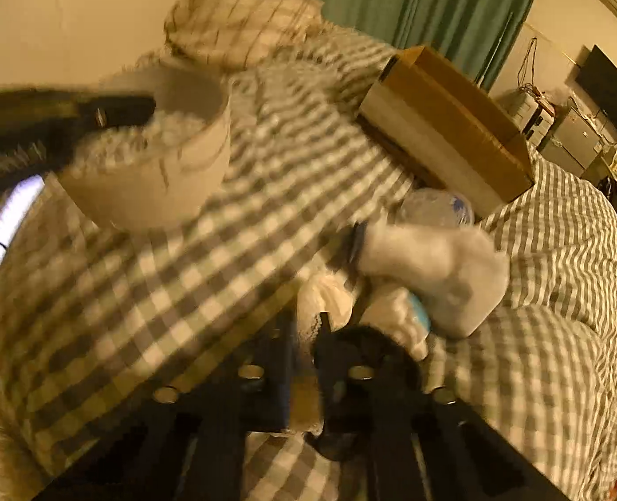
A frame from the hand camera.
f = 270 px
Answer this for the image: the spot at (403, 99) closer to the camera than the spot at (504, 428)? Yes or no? No
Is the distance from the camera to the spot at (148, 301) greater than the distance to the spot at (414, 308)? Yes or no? No
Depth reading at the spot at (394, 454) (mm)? Relative to the camera, the spot at (394, 454) sits at a depth of 46 mm.
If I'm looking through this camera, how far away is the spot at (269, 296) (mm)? The depth of the spot at (269, 296) is 146 mm.
